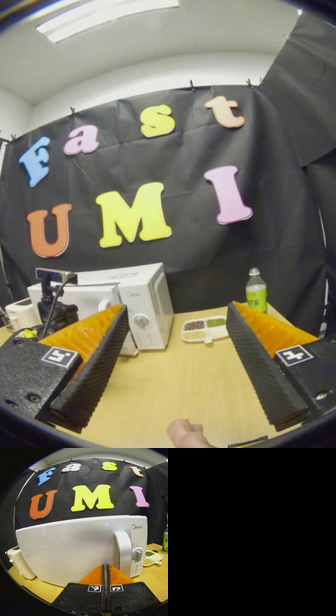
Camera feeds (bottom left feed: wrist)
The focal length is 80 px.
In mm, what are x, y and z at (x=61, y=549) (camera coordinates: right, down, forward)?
(-47, 38, 144)

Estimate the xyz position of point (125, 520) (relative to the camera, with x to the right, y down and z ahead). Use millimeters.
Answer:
(79, -26, 126)

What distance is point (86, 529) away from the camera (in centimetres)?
13.4

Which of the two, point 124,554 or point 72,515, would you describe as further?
point 72,515

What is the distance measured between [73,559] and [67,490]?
64.7 cm

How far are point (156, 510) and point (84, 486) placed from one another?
0.76 meters

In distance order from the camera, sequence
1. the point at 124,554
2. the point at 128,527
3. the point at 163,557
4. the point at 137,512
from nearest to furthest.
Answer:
the point at 124,554 < the point at 128,527 < the point at 163,557 < the point at 137,512

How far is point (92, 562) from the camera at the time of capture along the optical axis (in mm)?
142

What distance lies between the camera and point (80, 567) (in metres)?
0.15

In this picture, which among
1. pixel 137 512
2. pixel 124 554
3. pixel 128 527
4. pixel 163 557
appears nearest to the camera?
pixel 124 554

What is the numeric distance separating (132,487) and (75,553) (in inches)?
30.62

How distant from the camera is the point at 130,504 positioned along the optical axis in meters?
0.50

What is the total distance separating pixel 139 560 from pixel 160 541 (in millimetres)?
695

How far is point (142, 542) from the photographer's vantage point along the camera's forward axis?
13.8 cm

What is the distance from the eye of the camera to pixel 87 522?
0.13m

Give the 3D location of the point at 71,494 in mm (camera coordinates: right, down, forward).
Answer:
(-129, -355, 563)

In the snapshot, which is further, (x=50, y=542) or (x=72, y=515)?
(x=72, y=515)

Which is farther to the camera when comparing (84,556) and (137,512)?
(137,512)

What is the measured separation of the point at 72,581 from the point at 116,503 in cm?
63.9

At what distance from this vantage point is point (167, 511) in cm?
39.2

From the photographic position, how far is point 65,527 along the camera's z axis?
0.450 ft

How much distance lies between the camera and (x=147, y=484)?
1.397 ft

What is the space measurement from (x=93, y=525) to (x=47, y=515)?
57.8 cm
